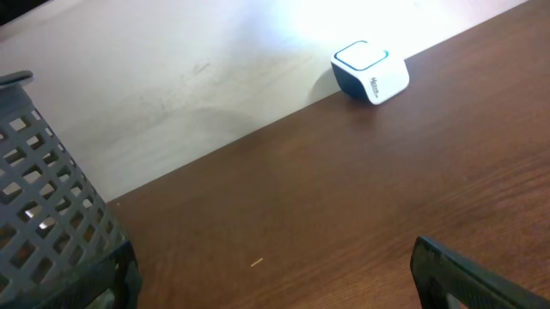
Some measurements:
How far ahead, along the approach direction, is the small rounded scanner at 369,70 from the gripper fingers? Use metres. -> 0.42 metres
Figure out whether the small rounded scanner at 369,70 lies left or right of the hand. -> Right
